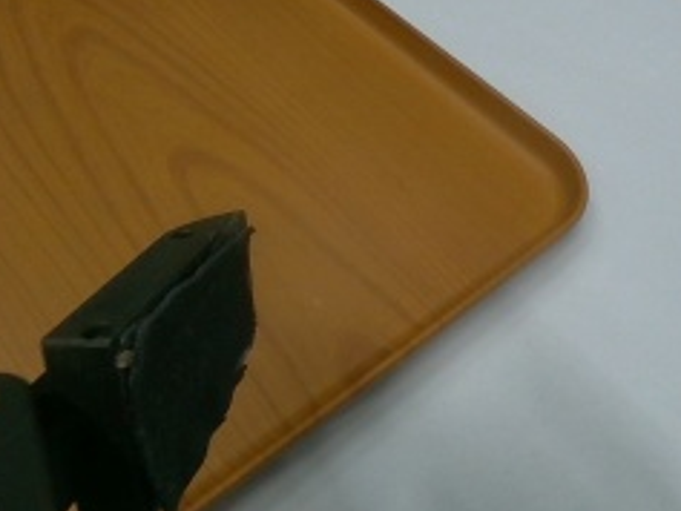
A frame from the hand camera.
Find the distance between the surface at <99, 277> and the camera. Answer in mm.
207 millimetres
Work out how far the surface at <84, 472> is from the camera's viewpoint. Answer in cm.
7.3 centimetres
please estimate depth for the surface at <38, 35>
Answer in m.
0.275 metres
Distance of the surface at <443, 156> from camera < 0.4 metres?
yep
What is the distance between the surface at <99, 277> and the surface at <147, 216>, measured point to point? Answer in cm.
2.7 centimetres
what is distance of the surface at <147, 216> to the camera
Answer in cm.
22.2 centimetres
